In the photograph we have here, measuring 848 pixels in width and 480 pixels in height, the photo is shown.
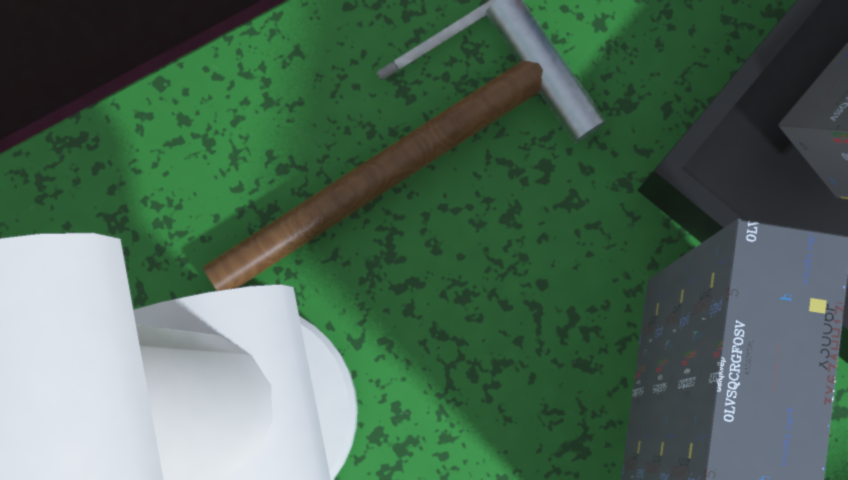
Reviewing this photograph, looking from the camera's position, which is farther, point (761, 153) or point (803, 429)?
point (761, 153)

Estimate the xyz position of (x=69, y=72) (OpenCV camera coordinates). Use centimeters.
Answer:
(-42.9, -20.3, 174.2)

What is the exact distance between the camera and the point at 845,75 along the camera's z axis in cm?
90.9

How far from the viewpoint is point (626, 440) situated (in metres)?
0.970

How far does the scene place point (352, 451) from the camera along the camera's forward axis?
3.187 feet

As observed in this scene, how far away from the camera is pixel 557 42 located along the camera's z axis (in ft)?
3.311

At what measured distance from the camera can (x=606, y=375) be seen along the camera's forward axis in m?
0.978

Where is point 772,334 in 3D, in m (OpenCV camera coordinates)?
(0.169, 0.046, 0.698)

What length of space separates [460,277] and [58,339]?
1.665 ft

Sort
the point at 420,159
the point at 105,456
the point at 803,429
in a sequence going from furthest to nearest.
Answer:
the point at 420,159 → the point at 803,429 → the point at 105,456

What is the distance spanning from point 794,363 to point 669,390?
13.9 cm

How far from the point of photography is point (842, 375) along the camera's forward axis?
97.8cm

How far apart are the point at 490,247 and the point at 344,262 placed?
0.101m

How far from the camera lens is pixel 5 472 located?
486 millimetres

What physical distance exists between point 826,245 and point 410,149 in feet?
1.131

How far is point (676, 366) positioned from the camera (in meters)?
0.816

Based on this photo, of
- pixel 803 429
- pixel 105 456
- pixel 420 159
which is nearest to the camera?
pixel 105 456

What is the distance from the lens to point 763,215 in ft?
3.248

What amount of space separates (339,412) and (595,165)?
0.246 metres

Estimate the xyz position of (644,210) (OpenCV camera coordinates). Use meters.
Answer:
(0.152, -0.020, 0.993)

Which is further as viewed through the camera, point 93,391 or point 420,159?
point 420,159

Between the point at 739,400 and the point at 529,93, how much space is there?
35.0cm
